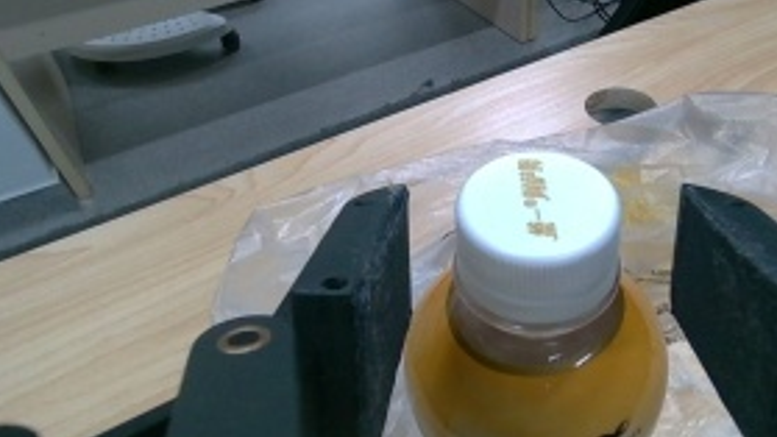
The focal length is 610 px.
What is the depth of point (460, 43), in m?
1.720
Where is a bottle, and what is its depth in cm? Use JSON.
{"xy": [533, 343], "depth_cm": 11.1}
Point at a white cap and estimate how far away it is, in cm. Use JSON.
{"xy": [538, 212], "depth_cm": 10.6}
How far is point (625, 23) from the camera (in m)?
1.441
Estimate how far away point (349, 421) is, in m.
0.075
